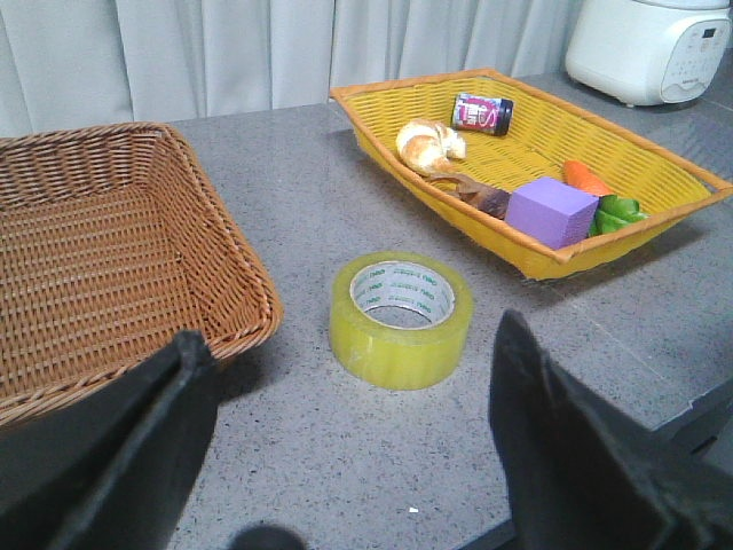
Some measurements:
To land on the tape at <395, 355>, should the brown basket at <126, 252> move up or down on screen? down
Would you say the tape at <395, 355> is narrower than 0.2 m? Yes
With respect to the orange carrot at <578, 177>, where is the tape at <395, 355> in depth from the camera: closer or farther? closer
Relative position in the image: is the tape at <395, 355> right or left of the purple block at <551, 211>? left
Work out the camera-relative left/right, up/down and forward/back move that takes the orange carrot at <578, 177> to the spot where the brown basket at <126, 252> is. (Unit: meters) 0.458 left / 0.086 down / 0.147 back
